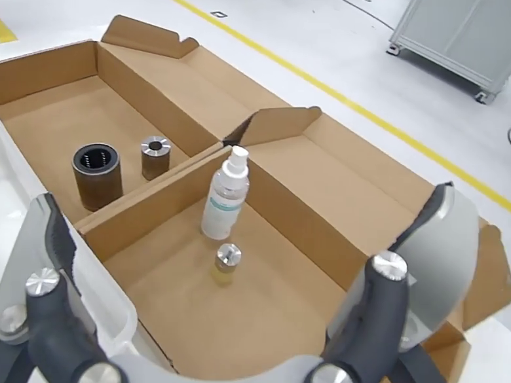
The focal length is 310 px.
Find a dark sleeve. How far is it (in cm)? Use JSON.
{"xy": [96, 174], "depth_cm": 34.0}
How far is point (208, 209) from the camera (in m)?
0.357
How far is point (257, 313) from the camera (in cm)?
33.8
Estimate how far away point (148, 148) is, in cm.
40.8
